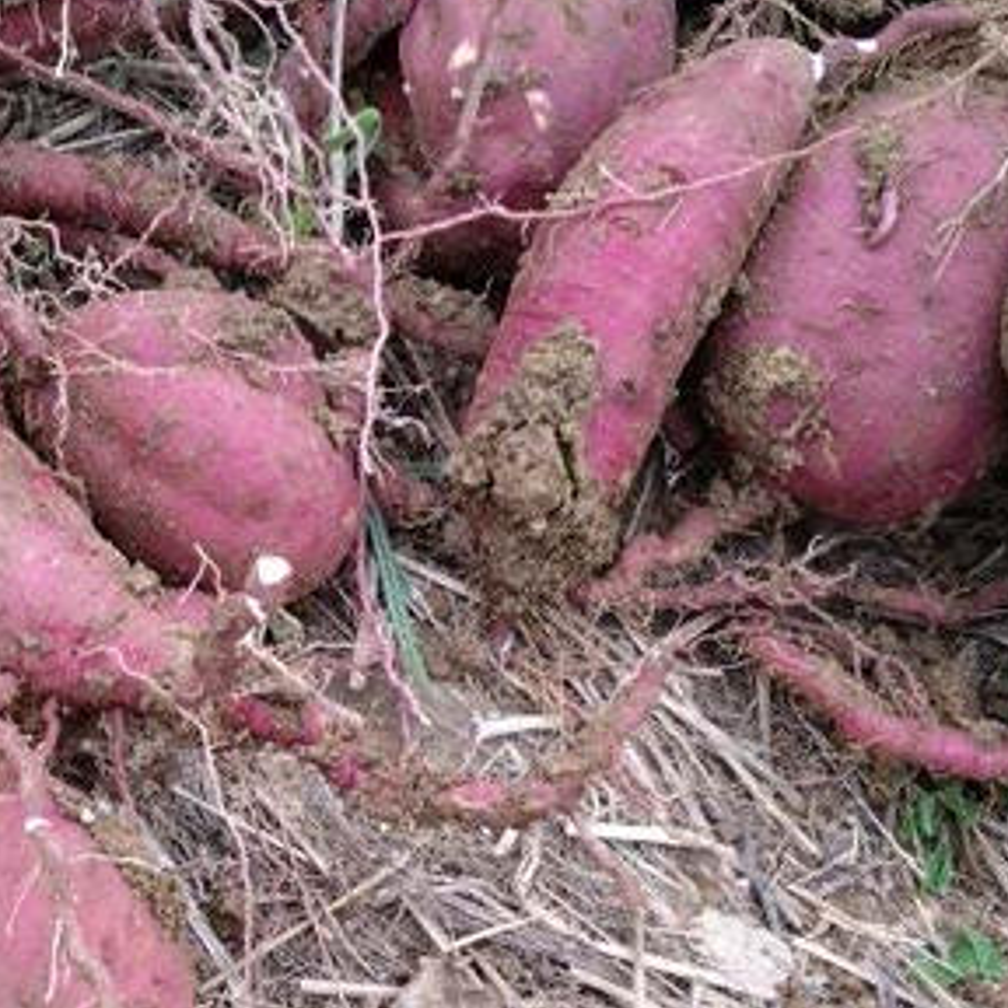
Q1. Is the sweet potato root at pixel (617, 309)'s width bigger than 9 cm? Write 1 for yes and 0 for no.
A1. 0

Q2. What length does the sweet potato root at pixel (617, 309) have?
A2. about 15 cm

